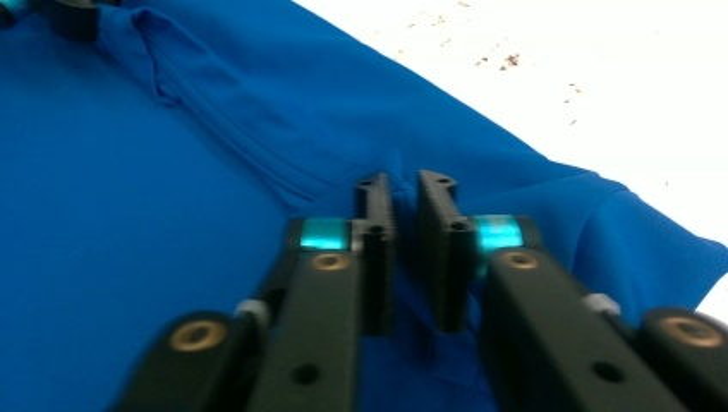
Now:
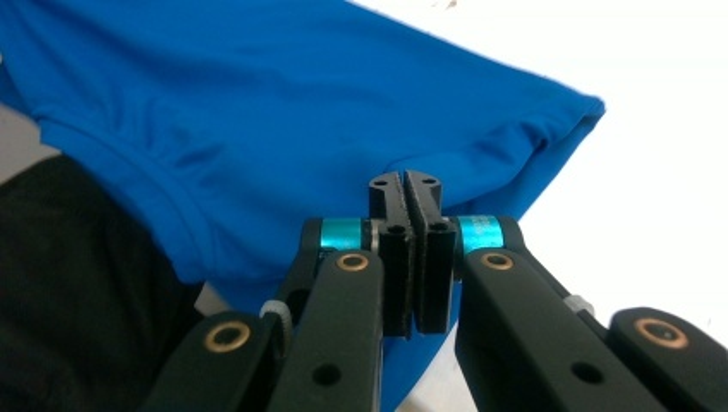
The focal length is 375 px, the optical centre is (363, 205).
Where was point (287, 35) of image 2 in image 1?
[242, 96]
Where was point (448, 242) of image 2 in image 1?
on the gripper
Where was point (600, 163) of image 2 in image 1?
out of view
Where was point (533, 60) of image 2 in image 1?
[640, 182]
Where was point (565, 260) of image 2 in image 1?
out of view
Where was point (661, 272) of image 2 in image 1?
out of view
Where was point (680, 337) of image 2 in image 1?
on the gripper
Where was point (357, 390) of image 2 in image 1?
on the gripper
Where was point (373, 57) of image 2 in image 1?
[371, 153]
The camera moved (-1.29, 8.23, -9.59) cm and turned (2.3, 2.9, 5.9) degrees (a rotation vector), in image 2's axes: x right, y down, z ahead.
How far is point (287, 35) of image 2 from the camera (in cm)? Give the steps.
Match in image 1: (242, 96)
Lens distortion: small
Corrected for the turn = (242, 96) rotated by (-2.3, -2.9, -5.9) degrees = (212, 124)
Parallax in y = 124 - 35 = 89 px
Pixels from centre = 124 - 205 = -81 px
Depth = (focal length · move down - pixels from centre · move ahead) / parallax = (375 · 8.23 - (-81) · (-9.59)) / 89 = (3086.25 - 776.79) / 89 = 2309.46 / 89 = 25.9 cm
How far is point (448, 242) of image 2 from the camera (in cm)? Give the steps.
Match in image 1: it moves with the camera, so can't triangulate
Estimated depth ≈ 8.2 cm
